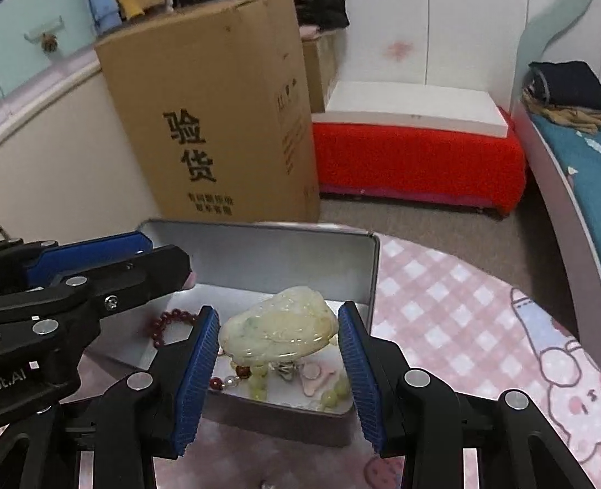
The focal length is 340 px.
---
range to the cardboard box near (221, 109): 28.2 in
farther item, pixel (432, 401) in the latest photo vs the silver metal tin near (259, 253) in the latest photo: the silver metal tin near (259, 253) in the latest photo
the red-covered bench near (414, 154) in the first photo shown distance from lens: 42.3 in
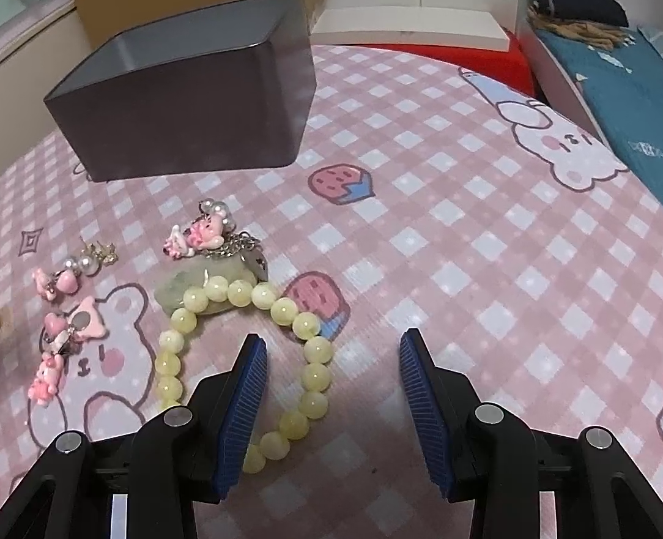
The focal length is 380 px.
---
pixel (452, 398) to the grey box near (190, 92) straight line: 6.4 in
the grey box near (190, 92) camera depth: 6.0 in
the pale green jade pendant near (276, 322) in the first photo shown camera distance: 4.6 in
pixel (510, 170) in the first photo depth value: 39.7 in
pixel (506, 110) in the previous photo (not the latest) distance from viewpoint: 46.3 in
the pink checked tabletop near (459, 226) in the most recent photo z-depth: 6.1 in
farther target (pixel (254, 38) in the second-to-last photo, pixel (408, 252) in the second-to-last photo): pixel (254, 38) in the second-to-last photo
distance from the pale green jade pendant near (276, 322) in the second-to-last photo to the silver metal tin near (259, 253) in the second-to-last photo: 3.4 in
